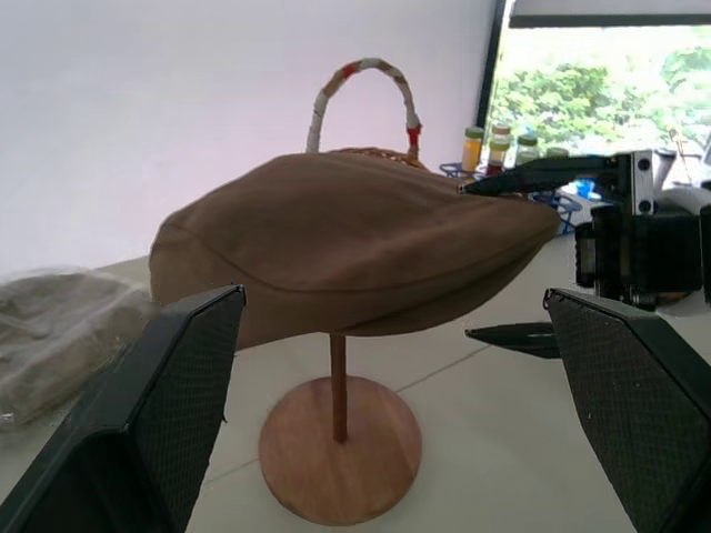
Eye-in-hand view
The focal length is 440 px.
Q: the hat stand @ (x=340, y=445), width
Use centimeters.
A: 13.5 centimeters
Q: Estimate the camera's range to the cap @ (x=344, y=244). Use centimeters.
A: 20.4 centimeters
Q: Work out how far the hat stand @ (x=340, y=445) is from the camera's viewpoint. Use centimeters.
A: 36.7 centimeters
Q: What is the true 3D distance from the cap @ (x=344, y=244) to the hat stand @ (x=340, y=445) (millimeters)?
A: 229 millimeters
